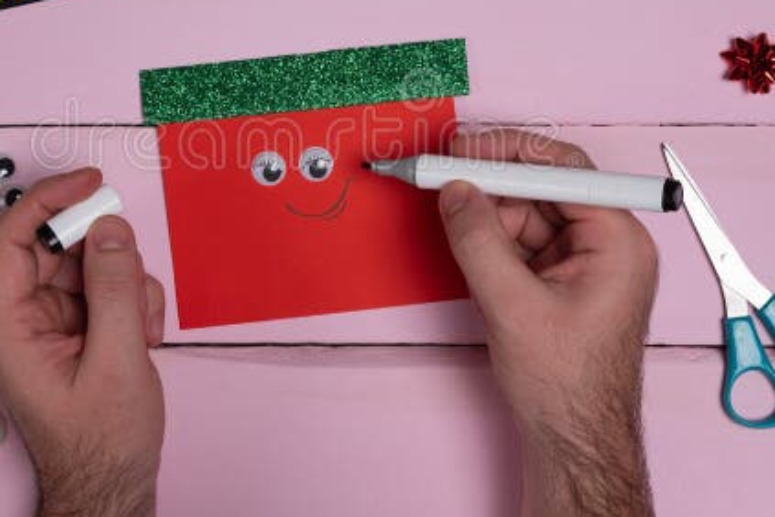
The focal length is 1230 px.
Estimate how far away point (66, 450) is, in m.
0.525
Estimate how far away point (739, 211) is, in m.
0.560
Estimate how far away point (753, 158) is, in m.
0.561
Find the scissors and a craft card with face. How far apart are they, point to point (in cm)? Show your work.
Scissors: at (768, 314), depth ≈ 55.5 cm
Craft card with face: at (303, 180), depth ≈ 56.0 cm
Offset in the image plane ≈ 21.8 cm
Depth offset = 56.0 - 55.5 = 0.5 cm
Straight-line distance = √(offset in the image plane² + depth offset²) = √(21.8² + 0.5²) = 21.8 cm
